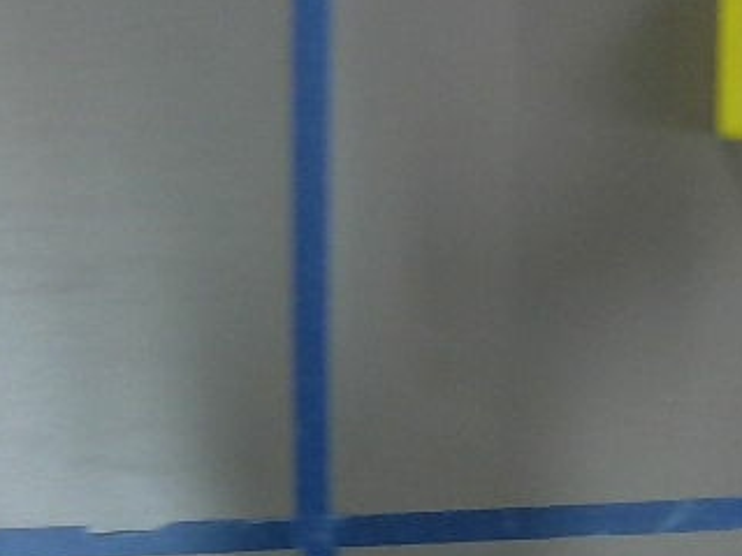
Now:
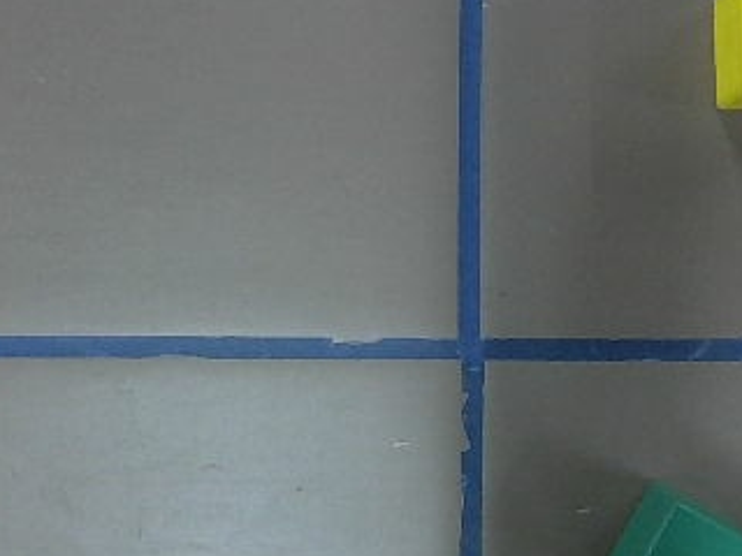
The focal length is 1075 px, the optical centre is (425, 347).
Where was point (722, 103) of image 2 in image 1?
[731, 131]
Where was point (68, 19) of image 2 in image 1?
out of view
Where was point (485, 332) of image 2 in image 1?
[338, 506]
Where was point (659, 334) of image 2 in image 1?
[616, 496]
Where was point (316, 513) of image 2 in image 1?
out of view
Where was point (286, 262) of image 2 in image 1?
out of view
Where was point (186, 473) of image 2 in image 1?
out of view
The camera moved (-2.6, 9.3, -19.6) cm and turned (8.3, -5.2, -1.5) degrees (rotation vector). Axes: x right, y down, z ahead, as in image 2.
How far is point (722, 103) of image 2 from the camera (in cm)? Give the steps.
In image 1: (731, 131)
Lens distortion: small
Without the rotation = (731, 131) rotated by (-8.3, 5.2, 1.5) degrees = (837, 295)
Shift in y = 295 - 103 = 192 px
Pixels from centre = 295 - 347 = -52 px
Depth = (focal length * move down - pixels from centre * move ahead) / shift = (1075 * 9.3 - (-52) * (-19.6)) / 192 = (9997.5 - 1019.2) / 192 = 8978.3 / 192 = 46.8 cm
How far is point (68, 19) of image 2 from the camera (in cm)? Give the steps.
In image 1: out of view, so can't triangulate
Depth by eye ~ 47.6 cm
